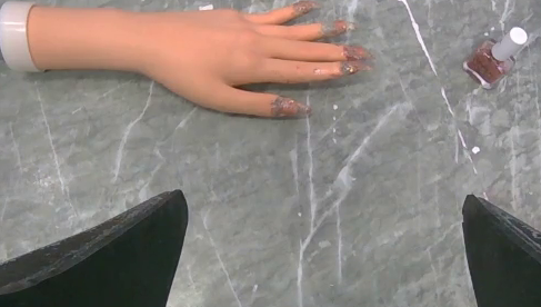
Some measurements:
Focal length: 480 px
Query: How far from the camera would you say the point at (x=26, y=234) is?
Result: 35.1 centimetres
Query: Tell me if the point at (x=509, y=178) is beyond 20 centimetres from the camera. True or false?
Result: True
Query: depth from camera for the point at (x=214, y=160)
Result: 37.7 centimetres
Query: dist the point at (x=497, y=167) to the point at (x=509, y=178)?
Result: 1.4 centimetres
